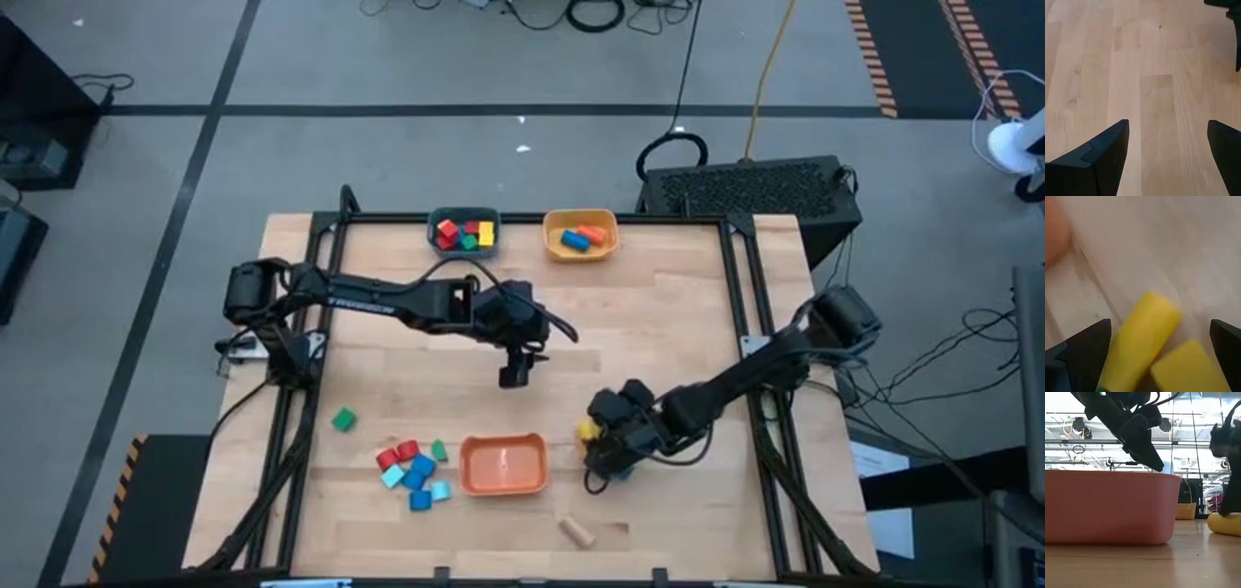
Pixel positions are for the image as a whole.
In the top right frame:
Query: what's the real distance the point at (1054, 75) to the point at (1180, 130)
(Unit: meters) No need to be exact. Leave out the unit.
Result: 0.21
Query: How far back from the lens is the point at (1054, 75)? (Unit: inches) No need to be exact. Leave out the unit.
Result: 11
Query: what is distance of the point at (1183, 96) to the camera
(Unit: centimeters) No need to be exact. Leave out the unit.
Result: 24
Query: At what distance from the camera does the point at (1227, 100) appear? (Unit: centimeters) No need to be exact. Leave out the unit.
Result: 23
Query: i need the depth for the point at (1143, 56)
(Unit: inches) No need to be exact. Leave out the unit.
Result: 11
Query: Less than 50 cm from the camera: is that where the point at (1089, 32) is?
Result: Yes.
